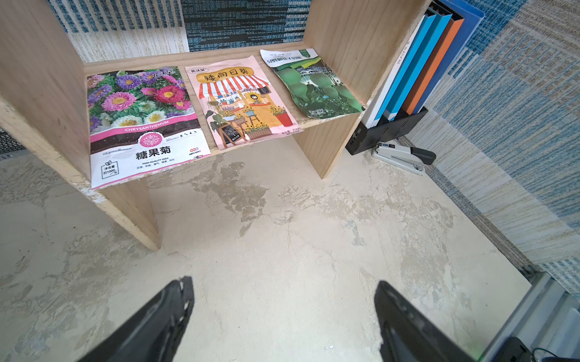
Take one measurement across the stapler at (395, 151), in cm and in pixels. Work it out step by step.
Physical size ≈ 14.5 cm
Endpoints: (376, 145), (429, 164)
Apparent size = √((429 - 376)² + (164 - 145)²) = 56 px
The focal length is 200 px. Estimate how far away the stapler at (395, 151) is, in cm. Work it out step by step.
Depth = focal length × physical size / apparent size = 200 × 14.5 / 56 = 51.8 cm
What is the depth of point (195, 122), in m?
0.247
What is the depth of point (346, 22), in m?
0.320
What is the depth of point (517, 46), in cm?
40.7
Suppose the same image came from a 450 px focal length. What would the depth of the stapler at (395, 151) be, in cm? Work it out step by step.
Depth = focal length × physical size / apparent size = 450 × 14.5 / 56 = 116.5 cm
